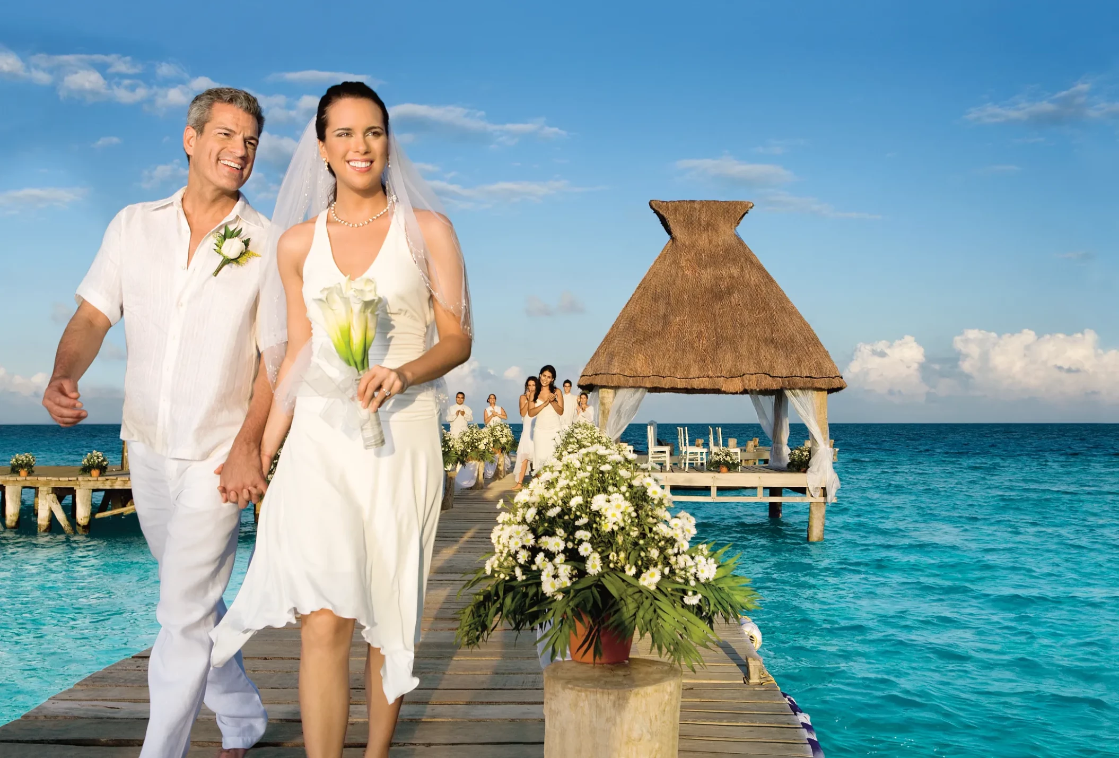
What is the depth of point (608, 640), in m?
3.22
